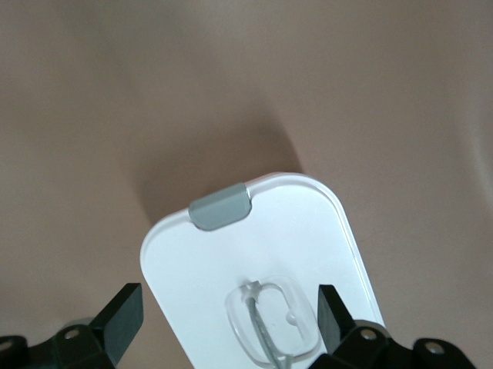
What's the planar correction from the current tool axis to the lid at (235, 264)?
0.5 centimeters to the left, 3.8 centimeters down

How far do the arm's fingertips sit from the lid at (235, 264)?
approx 16.8 centimeters

